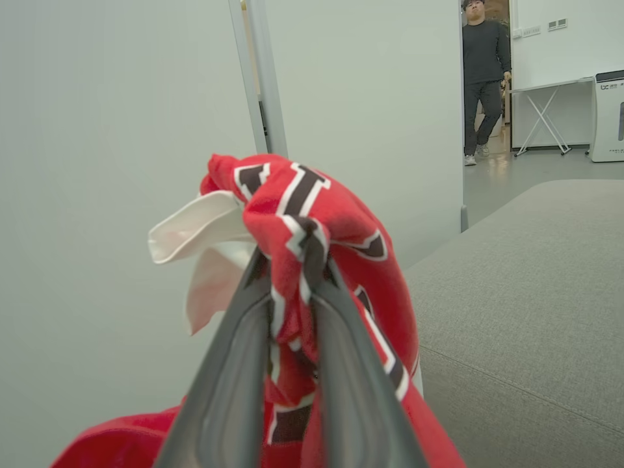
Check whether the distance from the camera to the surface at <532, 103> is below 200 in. Yep.
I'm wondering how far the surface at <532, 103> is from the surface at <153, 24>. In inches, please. 156
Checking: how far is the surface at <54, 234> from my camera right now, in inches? 17
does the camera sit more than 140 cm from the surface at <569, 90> Yep.
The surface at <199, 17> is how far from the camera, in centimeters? 54
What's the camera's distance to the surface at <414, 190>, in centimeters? 113
